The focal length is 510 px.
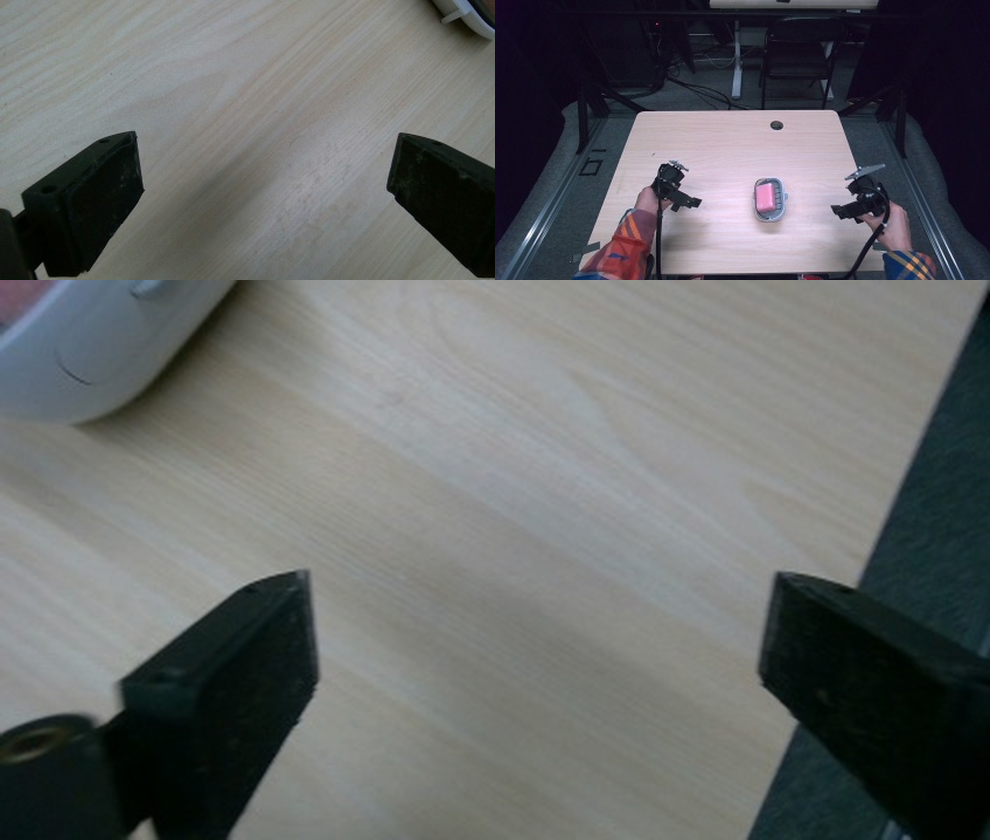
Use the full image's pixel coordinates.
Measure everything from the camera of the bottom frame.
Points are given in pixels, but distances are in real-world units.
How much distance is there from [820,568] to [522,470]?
0.421 ft

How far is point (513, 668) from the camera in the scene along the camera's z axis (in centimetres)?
19.2

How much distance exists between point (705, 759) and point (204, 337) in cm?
26.2

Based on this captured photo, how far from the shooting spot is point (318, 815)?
0.18m

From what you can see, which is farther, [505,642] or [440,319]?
[440,319]

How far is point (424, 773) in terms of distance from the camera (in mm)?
184

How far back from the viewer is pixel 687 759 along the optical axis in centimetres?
18.9

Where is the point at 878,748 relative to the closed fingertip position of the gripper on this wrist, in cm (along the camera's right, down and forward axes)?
(4.5, 2.0, -4.2)

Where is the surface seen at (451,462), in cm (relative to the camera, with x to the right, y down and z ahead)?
(-1.7, -3.9, 20.5)

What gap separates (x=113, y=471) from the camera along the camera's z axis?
0.649ft

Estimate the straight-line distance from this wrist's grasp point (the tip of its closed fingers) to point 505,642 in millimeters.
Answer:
85

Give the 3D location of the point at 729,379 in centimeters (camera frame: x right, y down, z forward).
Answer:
(10.2, -7.8, 21.9)

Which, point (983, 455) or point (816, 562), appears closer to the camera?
point (816, 562)

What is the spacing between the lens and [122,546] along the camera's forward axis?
193mm

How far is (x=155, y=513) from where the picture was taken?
0.20 m

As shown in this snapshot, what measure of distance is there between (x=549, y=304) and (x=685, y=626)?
0.15 meters

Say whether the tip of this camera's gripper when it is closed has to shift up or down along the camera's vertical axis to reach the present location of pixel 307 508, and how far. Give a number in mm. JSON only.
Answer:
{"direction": "up", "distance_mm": 27}

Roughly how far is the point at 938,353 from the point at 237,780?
1.009 ft

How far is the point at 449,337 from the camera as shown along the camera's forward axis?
21.5 centimetres

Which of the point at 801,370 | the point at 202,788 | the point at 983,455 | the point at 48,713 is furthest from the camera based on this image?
the point at 983,455

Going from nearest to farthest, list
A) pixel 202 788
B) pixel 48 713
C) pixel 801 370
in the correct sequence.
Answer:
pixel 202 788 → pixel 48 713 → pixel 801 370

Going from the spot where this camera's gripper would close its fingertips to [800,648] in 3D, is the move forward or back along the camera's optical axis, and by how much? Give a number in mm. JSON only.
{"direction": "back", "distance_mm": 27}

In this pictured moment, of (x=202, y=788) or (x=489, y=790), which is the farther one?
(x=489, y=790)

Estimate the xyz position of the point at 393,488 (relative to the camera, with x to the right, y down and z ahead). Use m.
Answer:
(-0.040, -0.028, 0.202)

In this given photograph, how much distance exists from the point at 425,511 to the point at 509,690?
0.08 metres

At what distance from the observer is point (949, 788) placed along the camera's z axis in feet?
0.20

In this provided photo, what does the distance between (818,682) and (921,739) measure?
0.058 ft
